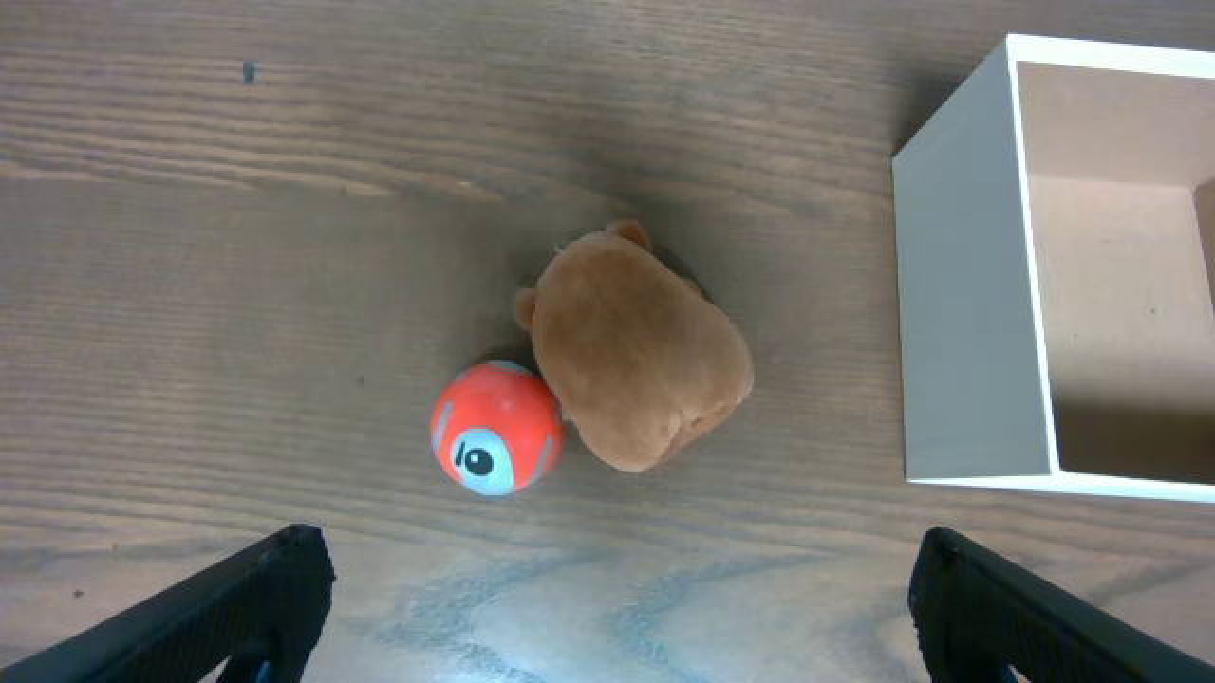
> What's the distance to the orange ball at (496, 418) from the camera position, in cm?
25.6 cm from the camera.
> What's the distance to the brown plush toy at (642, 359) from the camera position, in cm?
23.6 cm from the camera.
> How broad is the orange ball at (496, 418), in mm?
The orange ball at (496, 418): about 56 mm.
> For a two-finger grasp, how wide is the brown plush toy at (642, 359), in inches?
2.9 in, roughly.
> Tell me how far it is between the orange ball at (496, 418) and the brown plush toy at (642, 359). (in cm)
Close to 6.8 cm.
